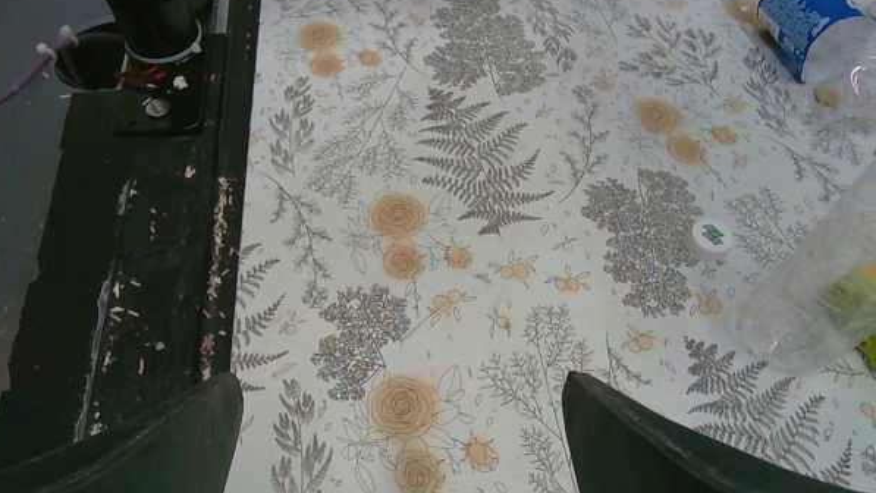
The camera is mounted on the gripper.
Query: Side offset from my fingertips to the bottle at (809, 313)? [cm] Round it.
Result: 23 centimetres right
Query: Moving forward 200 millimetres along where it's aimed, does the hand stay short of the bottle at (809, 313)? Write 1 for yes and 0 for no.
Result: 0
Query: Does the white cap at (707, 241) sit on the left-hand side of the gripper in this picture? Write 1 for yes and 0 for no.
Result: 0
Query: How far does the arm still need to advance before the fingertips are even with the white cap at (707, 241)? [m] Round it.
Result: 0.22 metres
